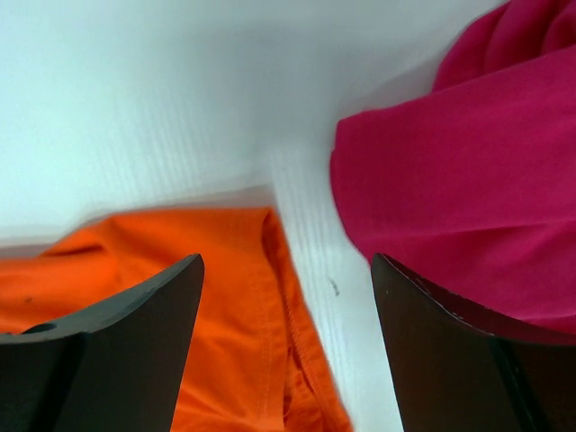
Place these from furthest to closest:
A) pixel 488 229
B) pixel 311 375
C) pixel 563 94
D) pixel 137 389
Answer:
pixel 311 375 > pixel 488 229 > pixel 563 94 > pixel 137 389

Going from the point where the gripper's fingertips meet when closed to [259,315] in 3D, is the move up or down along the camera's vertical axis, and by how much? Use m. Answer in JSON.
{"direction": "down", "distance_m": 0.042}

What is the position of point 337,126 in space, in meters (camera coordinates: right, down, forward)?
(0.024, -0.046, 0.171)

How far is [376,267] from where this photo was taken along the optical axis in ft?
0.479

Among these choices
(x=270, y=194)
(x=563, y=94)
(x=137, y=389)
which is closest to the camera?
(x=137, y=389)

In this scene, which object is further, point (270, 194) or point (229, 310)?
point (229, 310)

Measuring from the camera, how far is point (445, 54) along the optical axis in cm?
15.7

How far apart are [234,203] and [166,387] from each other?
4.48 inches

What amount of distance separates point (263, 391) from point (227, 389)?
26 millimetres

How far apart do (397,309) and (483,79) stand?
0.092 m

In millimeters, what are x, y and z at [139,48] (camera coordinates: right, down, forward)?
(-77, -88, 178)

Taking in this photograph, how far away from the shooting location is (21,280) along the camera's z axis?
0.238m

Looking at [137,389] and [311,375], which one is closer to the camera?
[137,389]

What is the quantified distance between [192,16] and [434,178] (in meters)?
0.137

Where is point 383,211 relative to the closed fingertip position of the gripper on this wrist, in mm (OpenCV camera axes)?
(47, -22, 19)

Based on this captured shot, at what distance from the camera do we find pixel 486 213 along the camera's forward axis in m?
0.147

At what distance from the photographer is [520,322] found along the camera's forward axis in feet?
0.262

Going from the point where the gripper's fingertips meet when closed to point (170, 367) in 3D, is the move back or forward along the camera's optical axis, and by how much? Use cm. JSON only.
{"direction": "back", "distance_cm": 3.7}

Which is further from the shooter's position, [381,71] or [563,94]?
[381,71]

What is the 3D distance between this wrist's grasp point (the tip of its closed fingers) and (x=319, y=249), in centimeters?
6.3

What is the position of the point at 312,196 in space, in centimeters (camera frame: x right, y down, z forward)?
(1.3, -1.3, 19.5)

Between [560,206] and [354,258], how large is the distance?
0.339 ft

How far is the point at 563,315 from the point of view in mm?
146

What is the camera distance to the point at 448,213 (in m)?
0.154

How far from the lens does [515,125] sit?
0.132 metres

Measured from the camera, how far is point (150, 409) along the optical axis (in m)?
0.097

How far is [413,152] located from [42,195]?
0.225m
